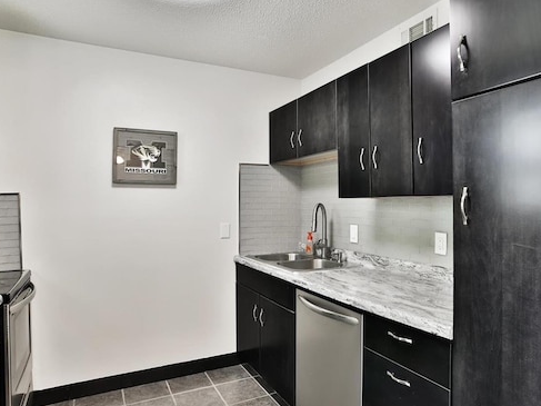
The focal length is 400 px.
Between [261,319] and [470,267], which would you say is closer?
[470,267]

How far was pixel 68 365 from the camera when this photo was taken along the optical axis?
2863 mm

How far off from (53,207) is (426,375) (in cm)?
258

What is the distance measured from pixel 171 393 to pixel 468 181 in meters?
2.58

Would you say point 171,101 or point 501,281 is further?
point 171,101

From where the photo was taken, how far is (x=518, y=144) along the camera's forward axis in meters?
1.09

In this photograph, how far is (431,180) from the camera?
185 centimetres

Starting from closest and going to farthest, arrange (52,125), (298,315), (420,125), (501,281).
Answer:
1. (501,281)
2. (420,125)
3. (298,315)
4. (52,125)

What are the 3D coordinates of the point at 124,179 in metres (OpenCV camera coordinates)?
(-1.07, -0.17, 3.01)

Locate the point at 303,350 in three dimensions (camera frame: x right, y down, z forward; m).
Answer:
(0.20, 0.88, 2.32)

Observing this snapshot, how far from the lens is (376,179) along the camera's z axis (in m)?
2.20

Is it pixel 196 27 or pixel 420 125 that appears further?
pixel 196 27

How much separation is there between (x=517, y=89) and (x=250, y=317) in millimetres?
2487

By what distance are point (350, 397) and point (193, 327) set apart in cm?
169

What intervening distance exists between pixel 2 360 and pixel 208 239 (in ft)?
5.23

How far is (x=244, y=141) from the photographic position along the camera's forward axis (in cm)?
344

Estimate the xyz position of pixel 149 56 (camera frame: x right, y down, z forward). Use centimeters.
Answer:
(-92, -112, 313)

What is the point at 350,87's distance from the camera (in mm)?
2422

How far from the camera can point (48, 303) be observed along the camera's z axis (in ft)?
9.29

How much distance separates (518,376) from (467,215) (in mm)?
490

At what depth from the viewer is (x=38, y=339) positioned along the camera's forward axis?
2.80m

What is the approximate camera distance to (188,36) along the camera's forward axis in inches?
109

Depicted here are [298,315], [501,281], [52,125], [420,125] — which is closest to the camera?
[501,281]
